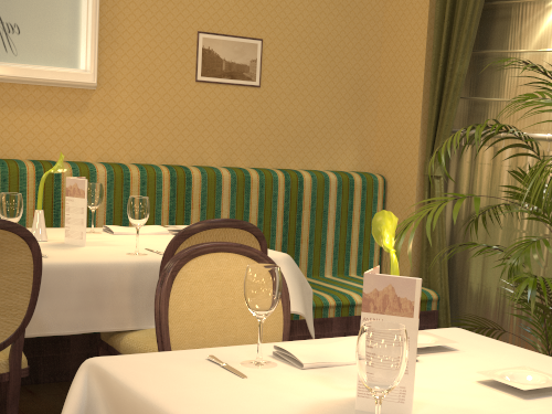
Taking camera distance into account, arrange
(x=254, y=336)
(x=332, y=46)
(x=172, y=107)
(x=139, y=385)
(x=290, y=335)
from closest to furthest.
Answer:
(x=139, y=385) < (x=254, y=336) < (x=290, y=335) < (x=172, y=107) < (x=332, y=46)

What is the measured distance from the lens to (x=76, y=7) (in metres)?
5.59

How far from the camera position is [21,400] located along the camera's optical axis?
14.7ft

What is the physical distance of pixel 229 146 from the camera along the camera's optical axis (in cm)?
606

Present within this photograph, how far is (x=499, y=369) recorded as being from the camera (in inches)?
86.5

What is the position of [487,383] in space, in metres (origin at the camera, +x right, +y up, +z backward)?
(0.47, -0.40, -2.15)

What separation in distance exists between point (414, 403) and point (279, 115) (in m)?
4.37

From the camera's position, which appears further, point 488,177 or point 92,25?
point 488,177

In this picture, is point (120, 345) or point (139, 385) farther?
point (120, 345)

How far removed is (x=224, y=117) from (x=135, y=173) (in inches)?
29.2

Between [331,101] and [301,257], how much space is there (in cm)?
105

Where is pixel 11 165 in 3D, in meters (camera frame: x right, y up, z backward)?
(-1.37, 0.21, -5.27)

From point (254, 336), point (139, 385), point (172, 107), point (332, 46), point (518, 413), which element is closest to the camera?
point (518, 413)

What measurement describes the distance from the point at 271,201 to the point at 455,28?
1.55m

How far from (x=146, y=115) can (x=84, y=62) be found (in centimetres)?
46

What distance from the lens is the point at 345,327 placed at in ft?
18.5

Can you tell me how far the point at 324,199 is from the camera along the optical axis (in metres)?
6.23

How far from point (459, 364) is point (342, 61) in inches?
169

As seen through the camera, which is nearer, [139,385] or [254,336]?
[139,385]

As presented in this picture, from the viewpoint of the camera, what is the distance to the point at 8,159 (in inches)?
211

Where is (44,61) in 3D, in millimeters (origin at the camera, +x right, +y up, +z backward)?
(-1253, 791, -5532)

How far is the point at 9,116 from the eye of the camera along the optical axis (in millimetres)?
5397

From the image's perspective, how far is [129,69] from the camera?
570cm
